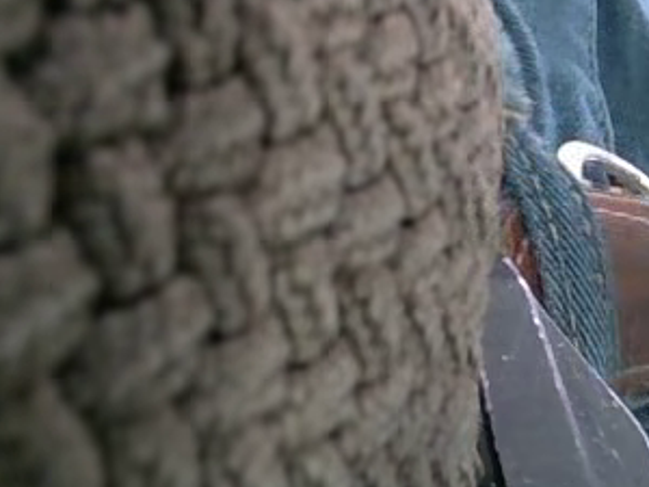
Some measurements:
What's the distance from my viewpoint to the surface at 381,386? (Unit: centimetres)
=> 5.8 centimetres from the camera.
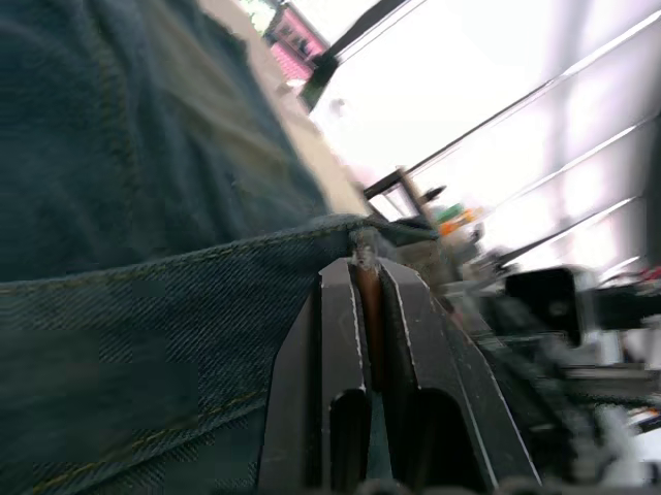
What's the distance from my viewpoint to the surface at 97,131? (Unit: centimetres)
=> 14.5 centimetres from the camera.
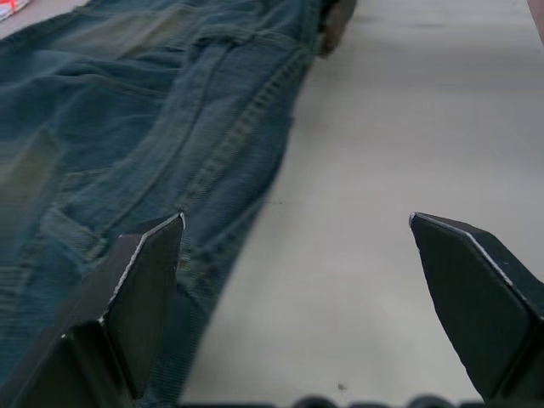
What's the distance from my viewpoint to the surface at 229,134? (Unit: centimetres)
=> 20.8 centimetres from the camera.
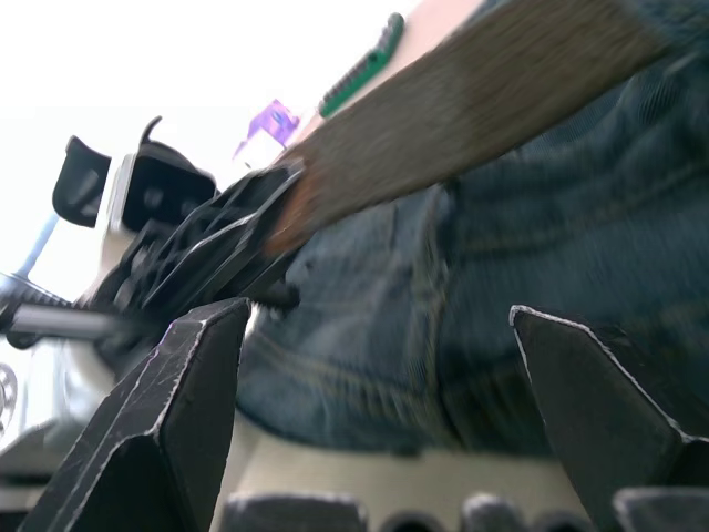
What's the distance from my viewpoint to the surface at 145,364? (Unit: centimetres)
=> 7.0 centimetres from the camera.
